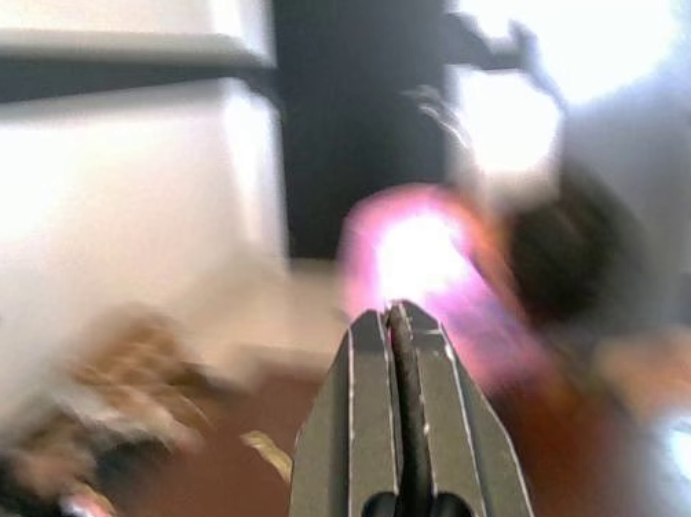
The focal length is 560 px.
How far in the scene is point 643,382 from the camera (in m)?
0.934

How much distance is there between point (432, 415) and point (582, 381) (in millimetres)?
962

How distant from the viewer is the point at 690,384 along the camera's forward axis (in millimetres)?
877

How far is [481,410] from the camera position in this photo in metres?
0.081

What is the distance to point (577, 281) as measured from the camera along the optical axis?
82.6cm

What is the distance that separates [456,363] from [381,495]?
0.026m

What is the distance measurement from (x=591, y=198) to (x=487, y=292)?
21.7 centimetres

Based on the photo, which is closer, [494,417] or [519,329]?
[494,417]

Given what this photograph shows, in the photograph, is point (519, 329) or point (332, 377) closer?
point (332, 377)

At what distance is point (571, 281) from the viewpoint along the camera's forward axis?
0.829 meters

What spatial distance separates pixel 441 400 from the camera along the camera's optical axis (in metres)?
0.080

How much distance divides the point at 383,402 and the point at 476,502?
19 mm

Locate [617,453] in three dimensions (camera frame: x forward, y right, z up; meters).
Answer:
(0.815, 0.398, -0.285)

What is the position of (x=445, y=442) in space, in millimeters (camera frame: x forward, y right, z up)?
(74, 13, -24)

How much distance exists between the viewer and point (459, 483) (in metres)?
0.069

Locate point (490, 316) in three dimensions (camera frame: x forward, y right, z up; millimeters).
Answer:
(931, 242, -97)

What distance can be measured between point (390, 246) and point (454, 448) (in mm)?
904

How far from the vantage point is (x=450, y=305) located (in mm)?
947

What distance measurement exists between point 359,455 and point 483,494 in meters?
0.016

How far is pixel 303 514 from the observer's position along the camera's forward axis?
7.1 cm
